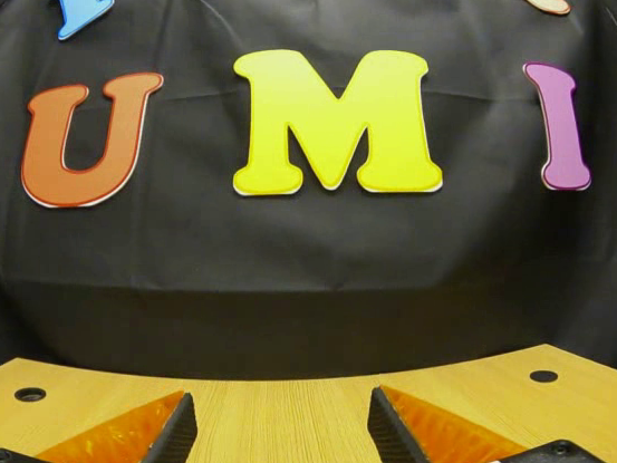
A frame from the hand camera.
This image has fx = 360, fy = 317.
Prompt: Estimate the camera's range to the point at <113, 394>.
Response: 41.0 cm.

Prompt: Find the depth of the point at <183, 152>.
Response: 53.0 cm.

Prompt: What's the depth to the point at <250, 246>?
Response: 51.4 cm.

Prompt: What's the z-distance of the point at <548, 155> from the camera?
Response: 56.1 cm.

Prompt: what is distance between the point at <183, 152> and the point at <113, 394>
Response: 43.8 cm.

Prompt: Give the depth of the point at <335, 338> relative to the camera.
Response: 51.7 cm.

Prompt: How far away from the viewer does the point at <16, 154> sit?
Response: 49.3 cm.

